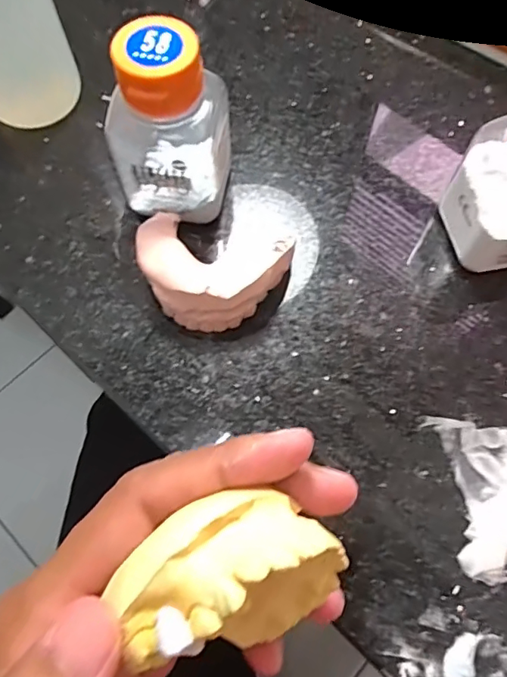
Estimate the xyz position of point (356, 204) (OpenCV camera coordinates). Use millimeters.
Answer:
(47, -61, 230)

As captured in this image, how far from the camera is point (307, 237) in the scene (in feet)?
0.728

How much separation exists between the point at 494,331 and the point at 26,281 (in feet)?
0.643

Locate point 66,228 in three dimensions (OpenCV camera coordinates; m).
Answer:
(-0.083, -0.049, 0.223)

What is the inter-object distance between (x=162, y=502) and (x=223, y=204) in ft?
0.480

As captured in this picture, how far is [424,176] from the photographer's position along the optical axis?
236 mm

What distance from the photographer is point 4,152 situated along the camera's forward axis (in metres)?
0.238

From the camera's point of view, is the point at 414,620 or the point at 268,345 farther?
the point at 268,345

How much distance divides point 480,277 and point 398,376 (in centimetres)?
6.0

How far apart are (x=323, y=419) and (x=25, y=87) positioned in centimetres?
19.7

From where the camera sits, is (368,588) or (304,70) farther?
(304,70)

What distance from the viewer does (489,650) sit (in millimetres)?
164

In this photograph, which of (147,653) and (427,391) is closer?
(147,653)

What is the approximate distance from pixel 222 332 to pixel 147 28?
0.110 m

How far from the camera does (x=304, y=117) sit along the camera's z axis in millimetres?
249

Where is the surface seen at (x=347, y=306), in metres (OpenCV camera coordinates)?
(0.039, -0.013, 0.211)

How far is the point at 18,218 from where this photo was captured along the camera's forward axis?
22.4cm

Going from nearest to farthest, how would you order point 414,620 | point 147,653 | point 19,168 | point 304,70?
point 147,653
point 414,620
point 19,168
point 304,70

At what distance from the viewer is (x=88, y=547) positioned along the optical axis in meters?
0.121

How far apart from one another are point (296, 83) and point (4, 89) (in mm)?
139

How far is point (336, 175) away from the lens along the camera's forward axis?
9.28 inches

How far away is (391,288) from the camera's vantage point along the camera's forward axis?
8.43 inches

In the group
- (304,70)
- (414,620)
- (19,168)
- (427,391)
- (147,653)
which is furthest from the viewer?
(304,70)
